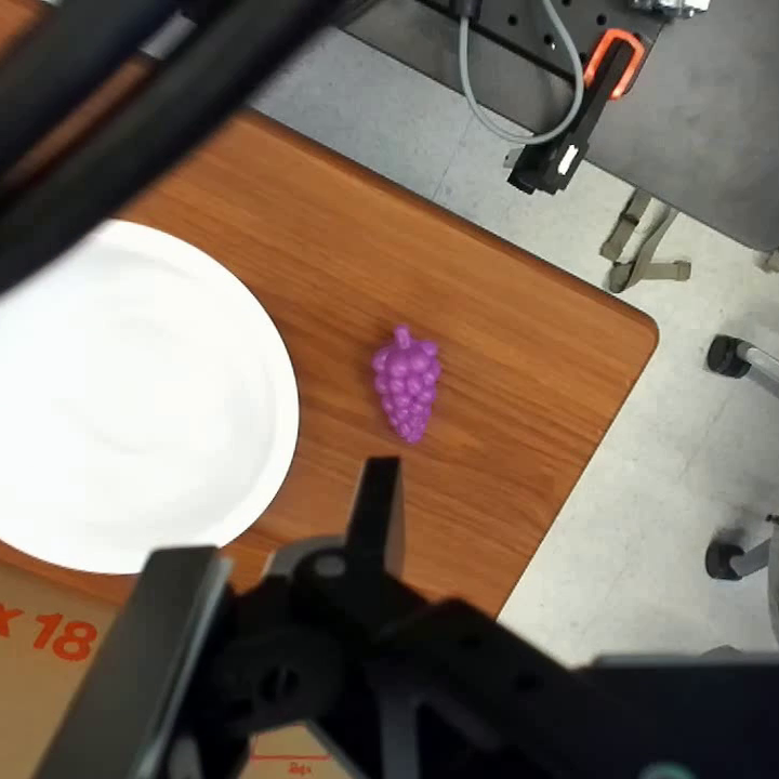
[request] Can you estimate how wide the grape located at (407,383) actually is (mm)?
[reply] 41 mm
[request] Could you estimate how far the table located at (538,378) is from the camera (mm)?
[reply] 542 mm
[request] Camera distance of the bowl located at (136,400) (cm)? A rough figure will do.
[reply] 51 cm
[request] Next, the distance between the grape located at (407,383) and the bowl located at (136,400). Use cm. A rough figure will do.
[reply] 17 cm
